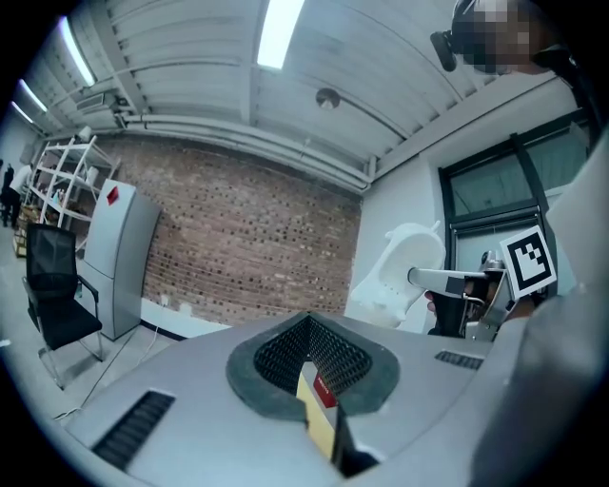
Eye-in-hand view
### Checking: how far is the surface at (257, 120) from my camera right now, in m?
1.467 m

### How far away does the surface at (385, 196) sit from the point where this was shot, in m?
1.667 m

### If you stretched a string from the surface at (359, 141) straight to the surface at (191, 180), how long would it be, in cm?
212.0 cm

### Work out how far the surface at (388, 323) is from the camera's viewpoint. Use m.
0.163 m

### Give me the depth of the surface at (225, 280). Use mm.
1444 mm

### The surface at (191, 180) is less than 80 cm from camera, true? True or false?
false

